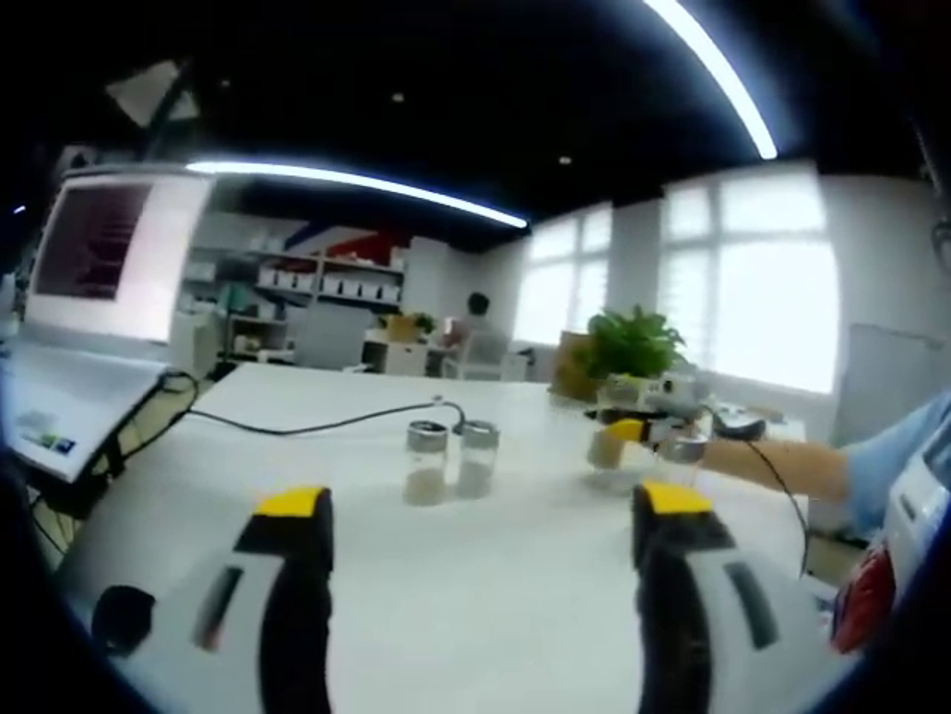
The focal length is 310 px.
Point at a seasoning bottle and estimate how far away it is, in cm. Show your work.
Location: (427, 438)
Opposite edges: (409, 462), (445, 464)
Span in pixels = √((445 - 409)² + (464 - 462)²) = 36 px
Real span ≈ 3.9 cm
Depth = focal length × real span / span in pixels = 310 × 3.9 / 36 = 33.6 cm
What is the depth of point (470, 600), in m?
0.181
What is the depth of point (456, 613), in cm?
16.4
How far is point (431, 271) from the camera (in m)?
5.352
